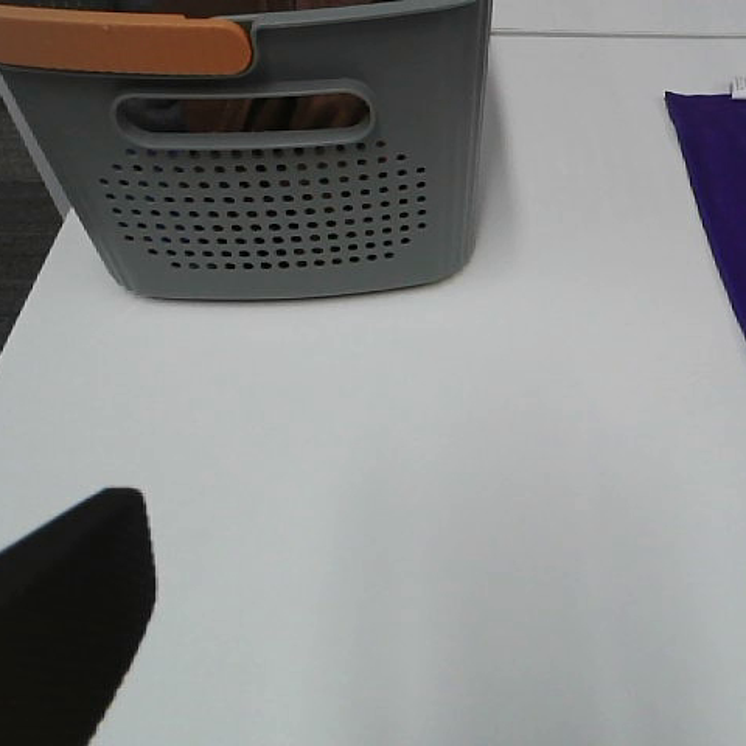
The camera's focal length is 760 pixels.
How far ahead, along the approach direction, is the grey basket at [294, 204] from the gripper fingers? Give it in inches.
Around 12.2 inches.
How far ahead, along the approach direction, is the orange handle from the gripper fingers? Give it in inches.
Around 9.8 inches.
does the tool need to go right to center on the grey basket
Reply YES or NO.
NO.
